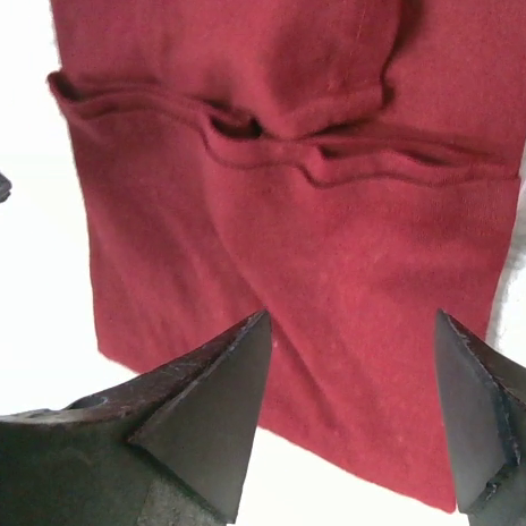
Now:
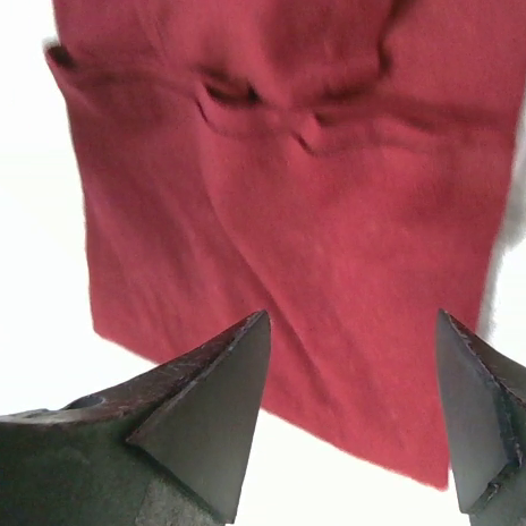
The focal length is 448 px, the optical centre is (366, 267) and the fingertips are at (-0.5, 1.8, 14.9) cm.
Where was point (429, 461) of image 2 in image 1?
[436, 484]
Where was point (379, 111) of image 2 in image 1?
[383, 145]
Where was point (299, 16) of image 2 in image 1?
[302, 51]
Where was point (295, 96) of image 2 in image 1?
[299, 129]
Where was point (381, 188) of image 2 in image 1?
[386, 219]
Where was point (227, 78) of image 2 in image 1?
[230, 110]
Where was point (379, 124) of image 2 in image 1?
[383, 157]
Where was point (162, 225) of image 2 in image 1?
[166, 249]
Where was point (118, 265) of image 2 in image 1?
[123, 288]
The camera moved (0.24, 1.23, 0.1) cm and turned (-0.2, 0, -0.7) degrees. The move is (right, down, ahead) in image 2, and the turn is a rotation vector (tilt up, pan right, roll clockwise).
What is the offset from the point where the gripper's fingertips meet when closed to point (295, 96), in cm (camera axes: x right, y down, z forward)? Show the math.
Same point in image 1: (299, 129)
Lens distortion: small
Without the rotation = (299, 129) rotated by (0.2, 0, 0.7) degrees = (301, 126)
Parallax in y = 126 − 96 = 30 px
Pixels from centre = 126 − 267 = -141 px
Depth = (focal length × move down − pixels from centre × move ahead) / parallax = (448 × 1.23 − (-141) × 0.1) / 30 = (551.04 − (-14.1)) / 30 = 565.14 / 30 = 18.8 cm
Right of the camera = (x − centre x) × depth / focal length = (295 − 366) × 18.8 / 448 = -3.0 cm
Down from the camera = (y − centre y) × depth / focal length = (96 − 267) × 18.8 / 448 = -7.2 cm
Offset = (right, down, depth) − fingertips = (-3.0, -7.2, 18.8) − (-0.5, 1.8, 14.9) = (-2.5, -9.0, 3.9) cm
If I closed now, would that point be between the fingertips? no
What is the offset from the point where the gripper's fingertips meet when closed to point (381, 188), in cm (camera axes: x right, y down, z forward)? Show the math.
Same point in image 1: (386, 219)
Lens distortion: small
Without the rotation = (386, 219) rotated by (0.2, 0, 0.7) degrees = (387, 218)
Parallax in y = 218 − 188 = 30 px
Pixels from centre = 218 − 267 = -49 px
Depth = (focal length × move down − pixels from centre × move ahead) / parallax = (448 × 1.23 − (-49) × 0.1) / 30 = (551.04 − (-4.9)) / 30 = 555.94 / 30 = 18.5 cm
Right of the camera = (x − centre x) × depth / focal length = (381 − 366) × 18.5 / 448 = 0.6 cm
Down from the camera = (y − centre y) × depth / focal length = (188 − 267) × 18.5 / 448 = -3.3 cm
Offset = (right, down, depth) − fingertips = (0.6, -3.3, 18.5) − (-0.5, 1.8, 14.9) = (1.1, -5.1, 3.6) cm
If I closed now, would that point be between the fingertips? no
